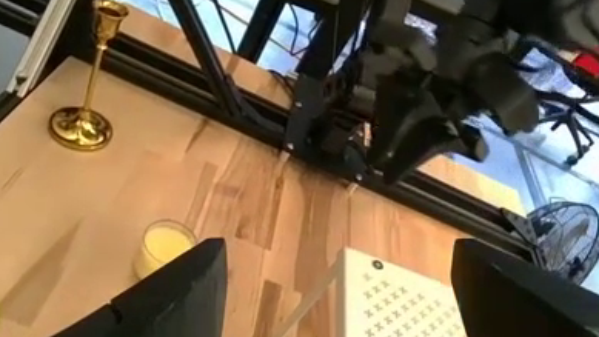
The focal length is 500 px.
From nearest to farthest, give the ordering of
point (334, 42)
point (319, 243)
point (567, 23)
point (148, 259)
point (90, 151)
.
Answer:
1. point (567, 23)
2. point (148, 259)
3. point (90, 151)
4. point (319, 243)
5. point (334, 42)

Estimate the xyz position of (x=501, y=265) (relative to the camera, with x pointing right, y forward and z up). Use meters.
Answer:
(0.036, 0.088, -0.017)

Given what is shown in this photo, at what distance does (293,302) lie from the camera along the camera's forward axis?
0.53 meters

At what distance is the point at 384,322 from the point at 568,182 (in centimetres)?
335.6

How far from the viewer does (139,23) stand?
2.436 feet

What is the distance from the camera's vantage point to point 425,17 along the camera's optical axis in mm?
1107

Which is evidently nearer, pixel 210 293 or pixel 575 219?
pixel 210 293

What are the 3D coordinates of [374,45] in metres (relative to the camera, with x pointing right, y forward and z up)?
(0.058, 0.386, 0.095)

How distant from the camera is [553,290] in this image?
0.08 metres

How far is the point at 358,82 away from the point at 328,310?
0.27 meters

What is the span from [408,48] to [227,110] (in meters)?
0.36

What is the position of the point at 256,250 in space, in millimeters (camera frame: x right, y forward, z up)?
(-48, 555, -91)

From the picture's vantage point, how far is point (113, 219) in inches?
19.68

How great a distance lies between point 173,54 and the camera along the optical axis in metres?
0.72

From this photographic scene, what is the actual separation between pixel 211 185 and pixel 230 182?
0.03m

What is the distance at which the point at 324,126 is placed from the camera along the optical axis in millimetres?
693

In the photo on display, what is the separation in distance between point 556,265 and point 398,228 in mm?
1469

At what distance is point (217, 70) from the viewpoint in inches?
25.28

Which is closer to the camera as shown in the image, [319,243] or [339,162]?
[319,243]

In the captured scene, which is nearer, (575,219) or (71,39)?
(71,39)

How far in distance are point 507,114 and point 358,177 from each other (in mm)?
330

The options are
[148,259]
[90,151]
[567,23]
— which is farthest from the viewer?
[90,151]

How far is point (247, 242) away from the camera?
55.8cm
